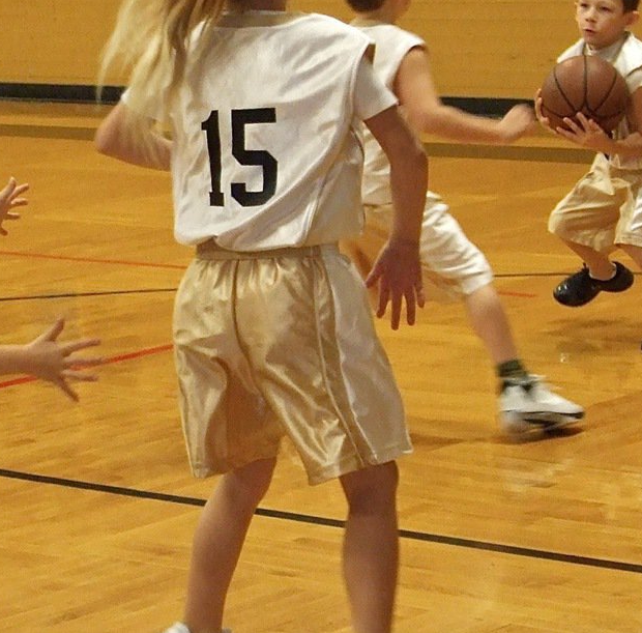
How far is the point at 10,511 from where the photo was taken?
16.8 ft

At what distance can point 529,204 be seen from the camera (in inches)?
379

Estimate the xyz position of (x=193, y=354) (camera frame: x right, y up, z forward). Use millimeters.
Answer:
(-222, -67, 3675)

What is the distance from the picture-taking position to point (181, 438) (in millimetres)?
5811

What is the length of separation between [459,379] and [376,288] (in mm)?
2250

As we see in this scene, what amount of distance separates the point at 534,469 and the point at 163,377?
1.57 m

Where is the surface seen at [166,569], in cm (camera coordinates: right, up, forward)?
(-34, -55, 462)

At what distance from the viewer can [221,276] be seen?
3.63 m

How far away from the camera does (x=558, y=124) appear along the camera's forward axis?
6409mm

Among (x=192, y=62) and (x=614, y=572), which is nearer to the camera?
(x=192, y=62)

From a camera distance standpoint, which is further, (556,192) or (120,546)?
(556,192)

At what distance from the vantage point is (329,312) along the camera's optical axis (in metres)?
3.58

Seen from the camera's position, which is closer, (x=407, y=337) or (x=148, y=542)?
(x=148, y=542)

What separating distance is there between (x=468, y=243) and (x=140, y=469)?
44.0 inches

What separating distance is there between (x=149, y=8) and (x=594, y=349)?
132 inches

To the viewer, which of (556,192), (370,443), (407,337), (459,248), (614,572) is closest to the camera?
(370,443)

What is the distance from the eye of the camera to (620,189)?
22.3 ft

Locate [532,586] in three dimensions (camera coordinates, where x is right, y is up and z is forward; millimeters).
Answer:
(441, -562, 4432)

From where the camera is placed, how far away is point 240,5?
3.69m

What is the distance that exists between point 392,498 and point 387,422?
0.14 m

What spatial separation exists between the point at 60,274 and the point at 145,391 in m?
2.05

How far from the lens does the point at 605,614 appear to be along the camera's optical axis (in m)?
4.24

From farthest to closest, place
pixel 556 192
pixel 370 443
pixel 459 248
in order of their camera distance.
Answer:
pixel 556 192 → pixel 459 248 → pixel 370 443
